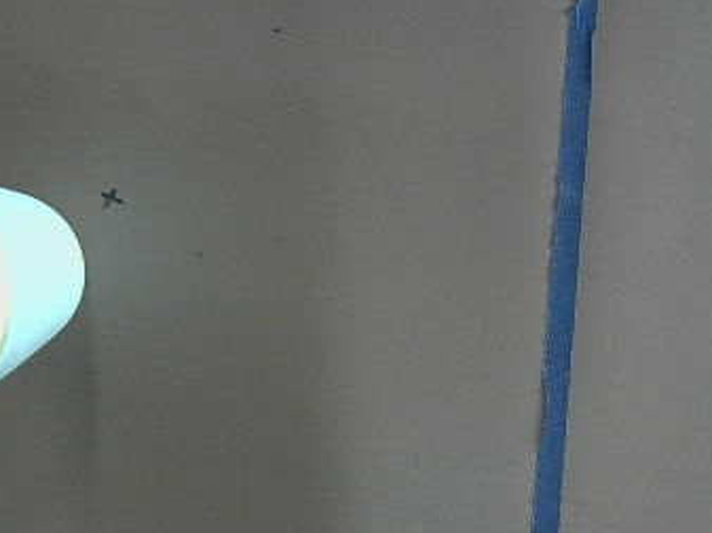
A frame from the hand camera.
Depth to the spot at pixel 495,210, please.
~35.0cm
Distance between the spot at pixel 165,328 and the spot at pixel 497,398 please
~12.3cm
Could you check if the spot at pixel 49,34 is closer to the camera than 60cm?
Yep
